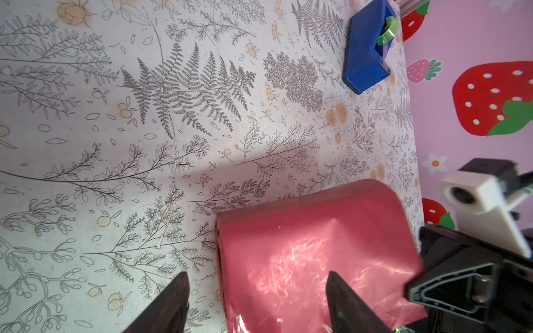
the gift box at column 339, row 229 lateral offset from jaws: right by 3.1 inches
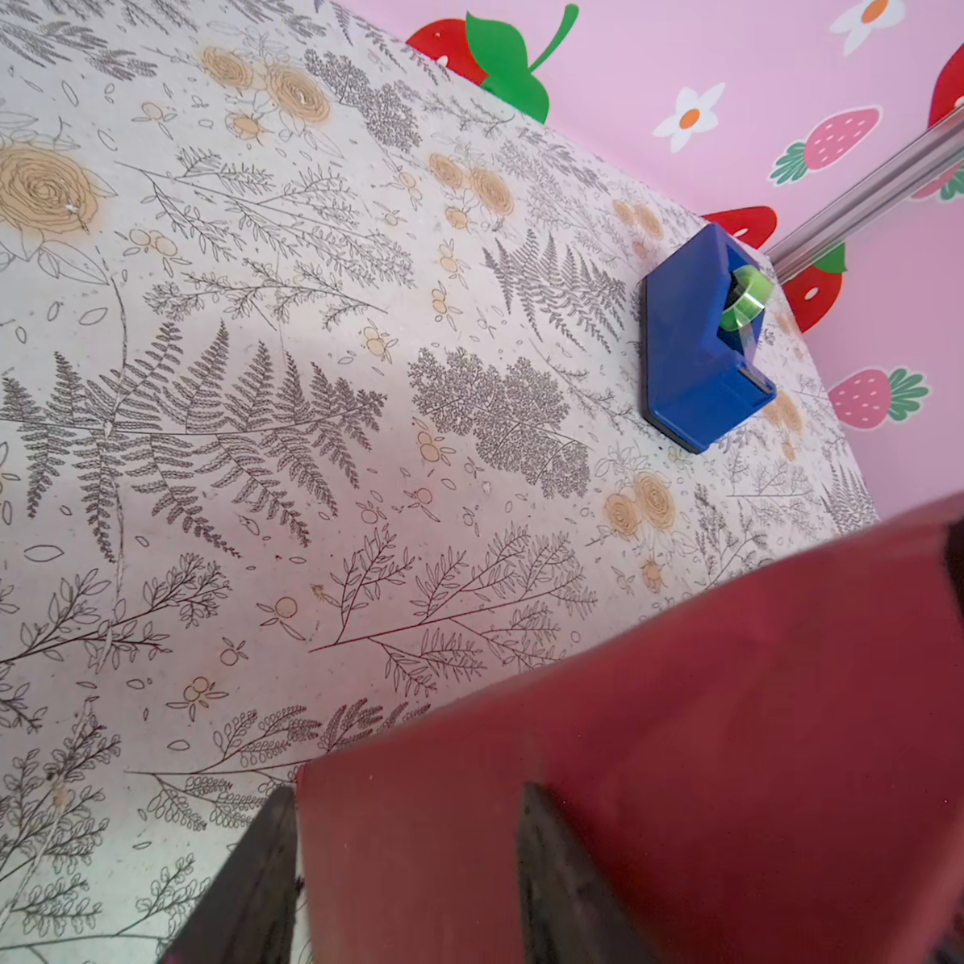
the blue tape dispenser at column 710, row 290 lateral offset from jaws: right by 8.7 inches
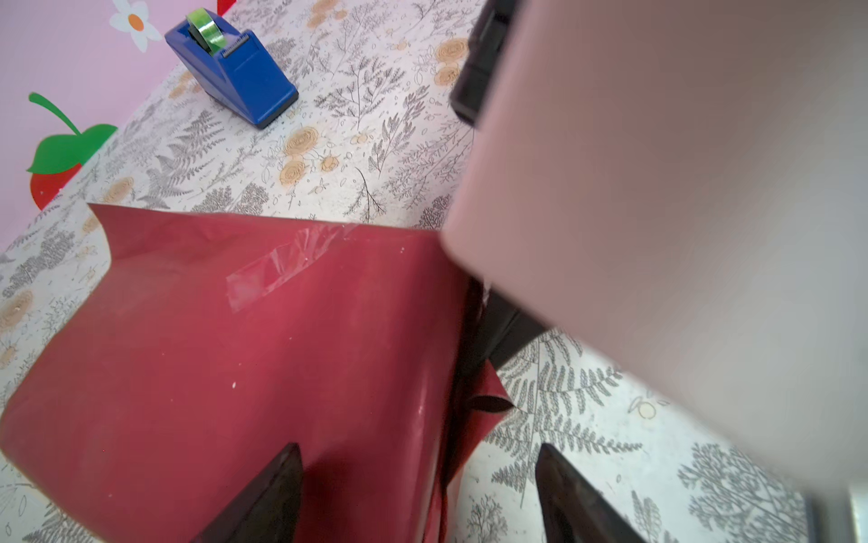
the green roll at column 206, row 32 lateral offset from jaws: left by 8.8 inches
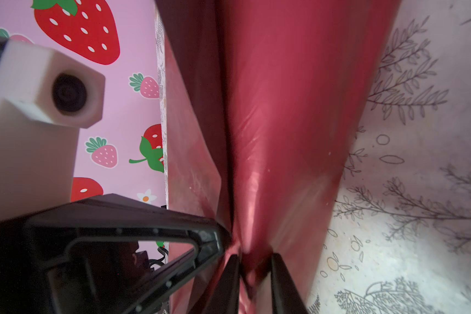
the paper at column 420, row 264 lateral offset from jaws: right by 3.4 inches
